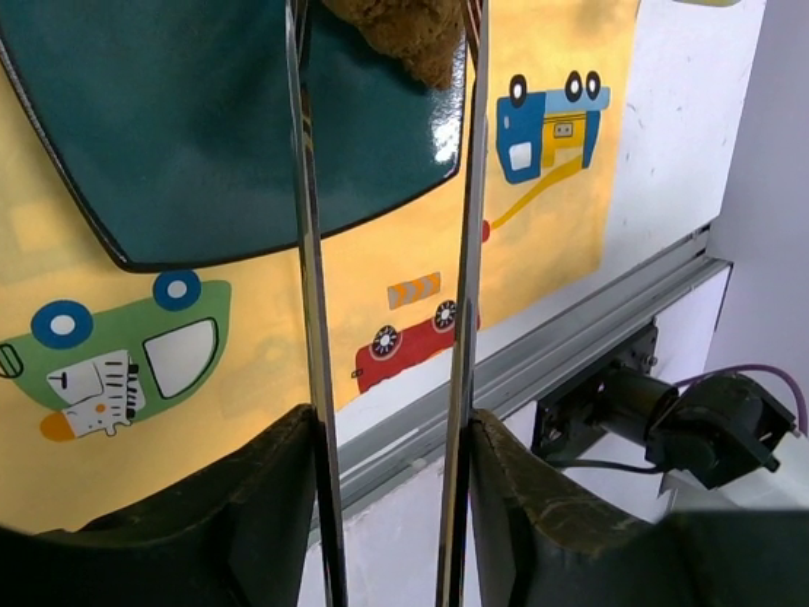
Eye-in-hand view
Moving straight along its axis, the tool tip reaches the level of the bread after 15.1 cm.
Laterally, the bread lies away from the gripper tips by 0.6 cm right.
